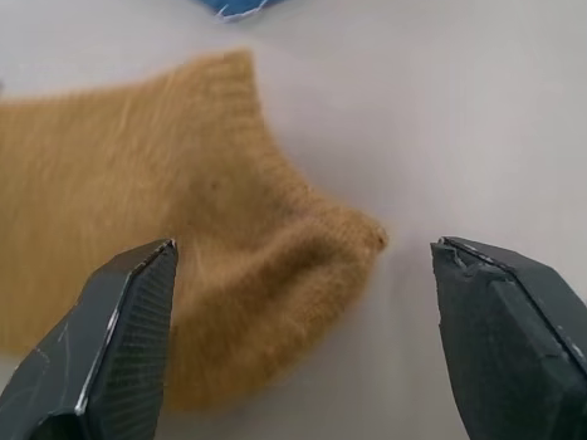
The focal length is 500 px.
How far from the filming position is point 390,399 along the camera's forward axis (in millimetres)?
102

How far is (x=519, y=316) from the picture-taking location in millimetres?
71

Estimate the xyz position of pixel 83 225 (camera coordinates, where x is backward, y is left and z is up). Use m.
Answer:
(-0.112, 0.049, -0.001)

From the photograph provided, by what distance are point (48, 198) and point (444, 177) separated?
0.329 ft

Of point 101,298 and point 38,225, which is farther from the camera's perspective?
point 38,225

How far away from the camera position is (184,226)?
0.353 ft

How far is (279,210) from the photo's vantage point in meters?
0.103

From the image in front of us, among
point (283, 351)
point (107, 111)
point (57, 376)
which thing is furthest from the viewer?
point (107, 111)

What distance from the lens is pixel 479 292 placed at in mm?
81

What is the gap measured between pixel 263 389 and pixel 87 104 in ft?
0.270

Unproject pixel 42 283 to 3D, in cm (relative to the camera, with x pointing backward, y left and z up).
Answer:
(-10.9, 5.7, -1.4)

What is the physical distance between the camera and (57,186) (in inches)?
4.58

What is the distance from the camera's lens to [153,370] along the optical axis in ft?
0.259

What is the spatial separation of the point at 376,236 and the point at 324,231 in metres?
0.013

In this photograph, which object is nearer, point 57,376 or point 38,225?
point 57,376

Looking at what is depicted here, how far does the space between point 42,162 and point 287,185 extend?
0.063m

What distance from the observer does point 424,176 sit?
0.134 meters

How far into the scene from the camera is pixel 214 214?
0.353 feet

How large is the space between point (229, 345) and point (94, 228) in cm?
4.3

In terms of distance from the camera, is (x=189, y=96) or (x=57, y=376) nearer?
(x=57, y=376)

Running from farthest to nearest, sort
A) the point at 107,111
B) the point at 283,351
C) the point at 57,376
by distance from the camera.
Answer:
the point at 107,111 > the point at 283,351 > the point at 57,376

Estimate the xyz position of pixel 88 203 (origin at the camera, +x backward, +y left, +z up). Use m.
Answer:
(-0.114, 0.048, 0.004)
